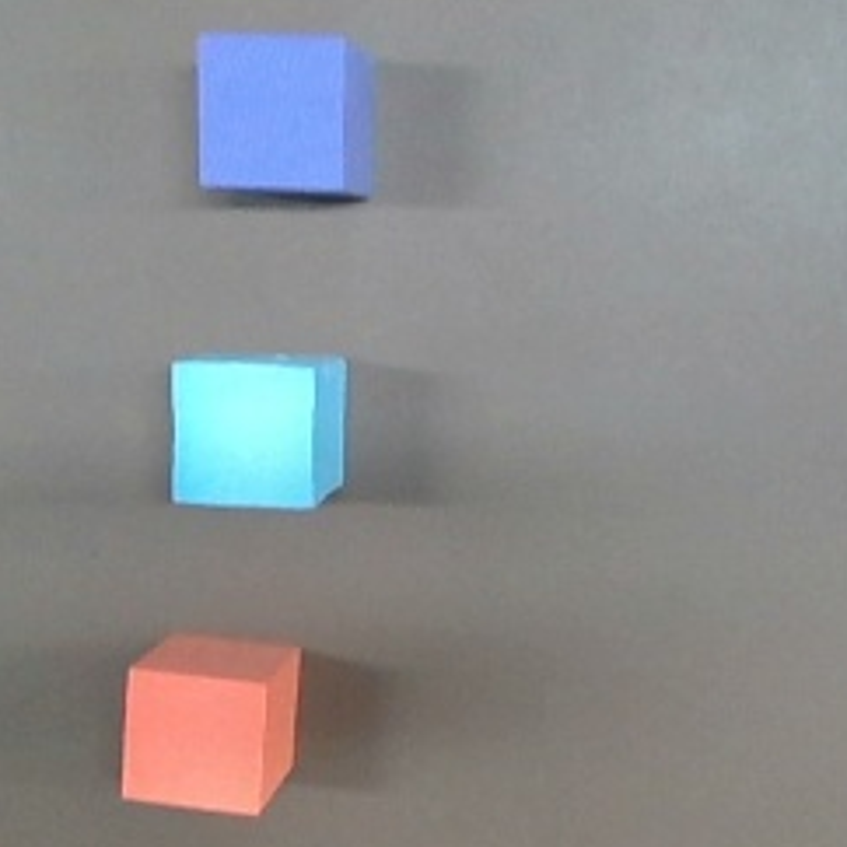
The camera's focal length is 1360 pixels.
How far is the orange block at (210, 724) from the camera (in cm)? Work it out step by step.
Actual size: about 7.7 cm
Endpoints: (204, 811), (217, 640)
Size in pixels = sqrt((217 - 204)^2 + (811 - 640)^2) = 171 px
Distance from the camera = focal length * actual size / size in pixels = 1360 * 7.7 / 171 = 61.2 cm
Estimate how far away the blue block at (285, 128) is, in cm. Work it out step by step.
Actual size: about 6.0 cm
Endpoints: (285, 36), (285, 190)
Size in pixels = 190 - 36 = 154 px
Distance from the camera = focal length * actual size / size in pixels = 1360 * 6.0 / 154 = 53.0 cm
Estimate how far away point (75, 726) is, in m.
0.66
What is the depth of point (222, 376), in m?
0.56
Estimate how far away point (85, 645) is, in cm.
64.8
